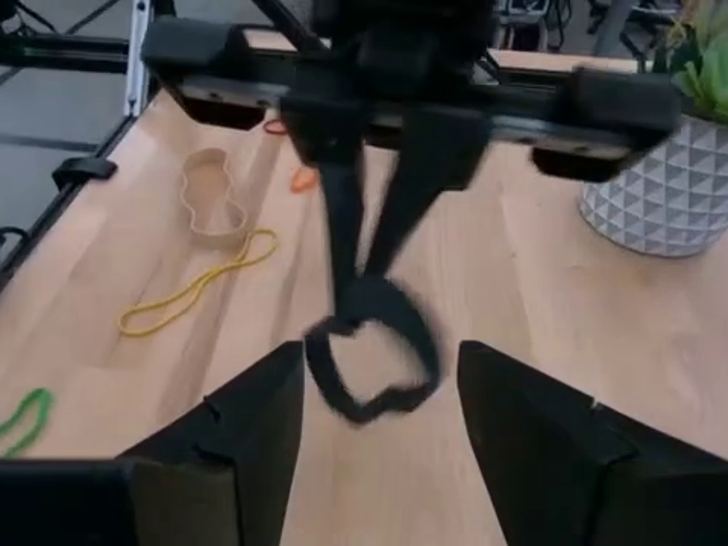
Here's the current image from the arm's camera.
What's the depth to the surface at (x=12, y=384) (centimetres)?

31.8

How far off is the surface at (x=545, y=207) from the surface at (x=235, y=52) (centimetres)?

39.6

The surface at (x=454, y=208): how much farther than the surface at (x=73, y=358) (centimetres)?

15.5

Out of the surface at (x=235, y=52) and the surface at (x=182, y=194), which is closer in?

surface at (x=235, y=52)

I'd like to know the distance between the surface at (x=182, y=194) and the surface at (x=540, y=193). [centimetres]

36.1

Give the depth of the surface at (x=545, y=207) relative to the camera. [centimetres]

50.4

